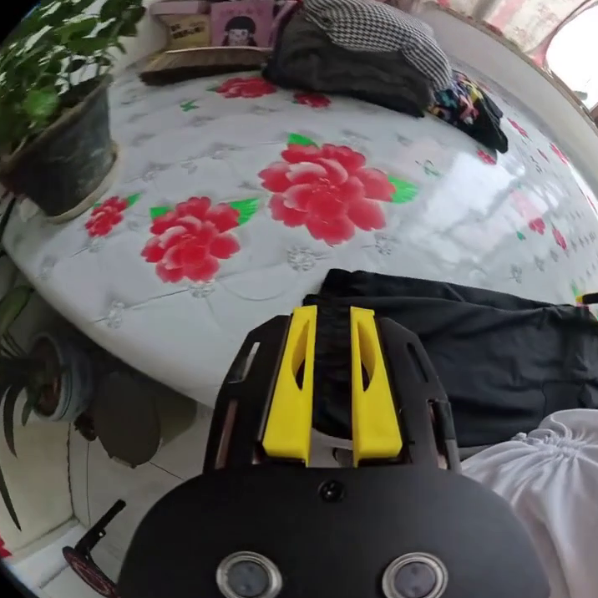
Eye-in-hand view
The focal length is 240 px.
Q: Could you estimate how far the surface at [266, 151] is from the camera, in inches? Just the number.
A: 14.3
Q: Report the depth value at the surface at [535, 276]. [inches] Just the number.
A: 13.6
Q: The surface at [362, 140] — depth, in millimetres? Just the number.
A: 395
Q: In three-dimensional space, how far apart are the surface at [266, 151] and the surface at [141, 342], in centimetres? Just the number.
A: 34.6
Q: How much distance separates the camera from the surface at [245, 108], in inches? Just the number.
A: 16.0
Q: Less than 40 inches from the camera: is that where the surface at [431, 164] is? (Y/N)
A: Y
